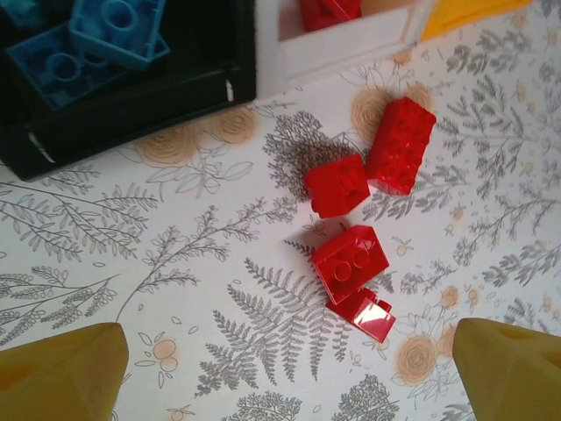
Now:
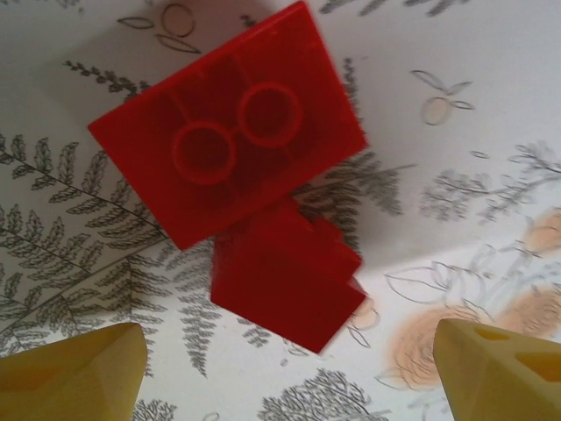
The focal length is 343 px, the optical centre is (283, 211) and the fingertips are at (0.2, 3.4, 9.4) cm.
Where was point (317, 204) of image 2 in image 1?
[366, 288]
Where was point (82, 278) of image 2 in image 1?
[274, 328]
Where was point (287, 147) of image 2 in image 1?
[365, 268]
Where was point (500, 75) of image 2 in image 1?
[420, 236]
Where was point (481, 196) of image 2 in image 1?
[421, 282]
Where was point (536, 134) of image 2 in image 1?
[436, 256]
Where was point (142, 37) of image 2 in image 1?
[309, 231]
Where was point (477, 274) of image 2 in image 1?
[426, 319]
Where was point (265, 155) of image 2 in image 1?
[359, 271]
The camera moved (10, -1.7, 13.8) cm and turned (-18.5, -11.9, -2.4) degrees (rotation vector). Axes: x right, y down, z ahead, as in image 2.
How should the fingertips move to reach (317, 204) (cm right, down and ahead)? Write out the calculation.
Match in image 1: (366, 288)
Lens distortion: small
Corrected for the turn = (366, 288) rotated by (18.5, 11.9, 2.4) degrees = (443, 182)
Shift in x = 443 − 317 = 126 px
Pixels from centre = 443 − 283 = 160 px
Depth = (focal length × move right − pixels from centre × move ahead) ÷ shift = (343 × 10 − 160 × 13.8) ÷ 126 = (3430 − 2208) ÷ 126 = 1222 ÷ 126 = 9.7 cm
Right of the camera = (x − centre x) × depth ÷ focal length = (317 − 283) × 9.7 ÷ 343 = 1.0 cm
Down from the camera = (y − centre y) × depth ÷ focal length = (204 − 211) × 9.7 ÷ 343 = -0.2 cm
Offset = (right, down, depth) − fingertips = (1.0, -0.2, 9.7) − (0.2, 3.4, 9.4) = (0.8, -3.6, 0.3) cm
Between the fingers? no
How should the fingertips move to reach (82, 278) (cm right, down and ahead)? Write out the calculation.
Match in image 1: (274, 328)
Lens distortion: small
Corrected for the turn = (274, 328) rotated by (18.5, 11.9, 2.4) degrees = (343, 215)
Shift in x = 343 − 82 = 261 px
Pixels from centre = 343 − 283 = 60 px
Depth = (focal length × move right − pixels from centre × move ahead) ÷ shift = (343 × 10 − 60 × 13.8) ÷ 261 = (3430 − 828) ÷ 261 = 2602 ÷ 261 = 10.0 cm
Right of the camera = (x − centre x) × depth ÷ focal length = (82 − 283) × 10.0 ÷ 343 = -5.9 cm
Down from the camera = (y − centre y) × depth ÷ focal length = (278 − 211) × 10.0 ÷ 343 = 2.0 cm
Offset = (right, down, depth) − fingertips = (-5.9, 2.0, 10.0) − (0.2, 3.4, 9.4) = (-6.1, -1.4, 0.6) cm
Between the fingers? no
